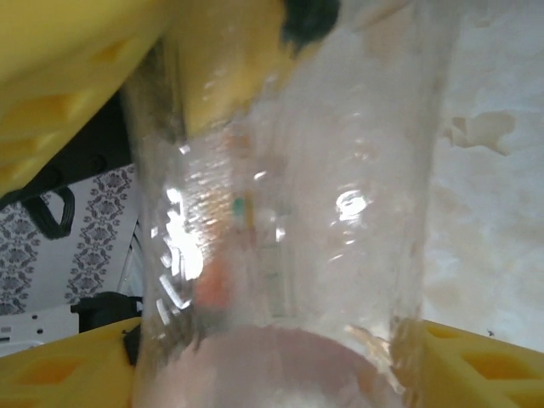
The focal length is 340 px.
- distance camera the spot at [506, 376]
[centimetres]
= 7.0
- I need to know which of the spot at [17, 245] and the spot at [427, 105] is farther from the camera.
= spot at [17, 245]
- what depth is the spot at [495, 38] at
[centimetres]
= 22.4
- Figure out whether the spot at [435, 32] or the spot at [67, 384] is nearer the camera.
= spot at [67, 384]
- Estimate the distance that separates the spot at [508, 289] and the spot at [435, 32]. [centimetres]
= 19.3
